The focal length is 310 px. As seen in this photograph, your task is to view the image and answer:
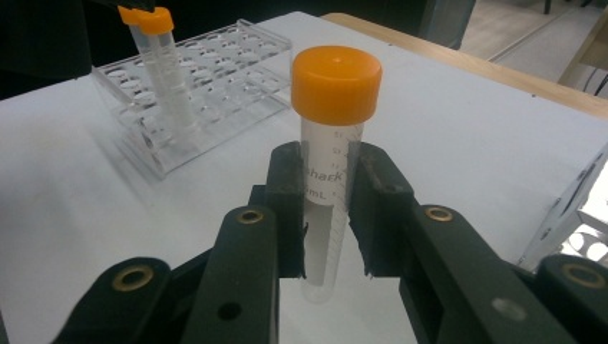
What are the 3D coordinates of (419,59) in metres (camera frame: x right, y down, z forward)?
(0.159, -0.154, 0.426)

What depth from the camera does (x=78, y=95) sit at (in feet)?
1.161

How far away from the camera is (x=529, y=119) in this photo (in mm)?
327

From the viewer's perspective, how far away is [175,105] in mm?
243

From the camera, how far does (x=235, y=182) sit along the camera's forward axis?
0.852ft

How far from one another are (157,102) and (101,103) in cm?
16.1

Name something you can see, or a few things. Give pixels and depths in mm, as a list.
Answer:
- orange screw cap (336, 91): 59 mm

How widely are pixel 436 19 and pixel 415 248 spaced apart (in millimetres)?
1717

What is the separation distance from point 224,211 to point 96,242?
90mm

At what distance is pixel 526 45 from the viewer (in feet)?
7.137

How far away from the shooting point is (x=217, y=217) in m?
0.234

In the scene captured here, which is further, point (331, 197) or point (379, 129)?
point (379, 129)

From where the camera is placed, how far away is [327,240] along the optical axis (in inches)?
3.71

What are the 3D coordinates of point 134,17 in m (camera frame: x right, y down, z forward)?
(-0.109, -0.099, 0.198)

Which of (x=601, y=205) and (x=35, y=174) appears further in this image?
(x=35, y=174)

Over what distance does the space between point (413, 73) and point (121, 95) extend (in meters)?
0.331

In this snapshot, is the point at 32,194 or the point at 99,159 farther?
the point at 99,159

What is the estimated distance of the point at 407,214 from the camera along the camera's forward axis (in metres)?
0.076
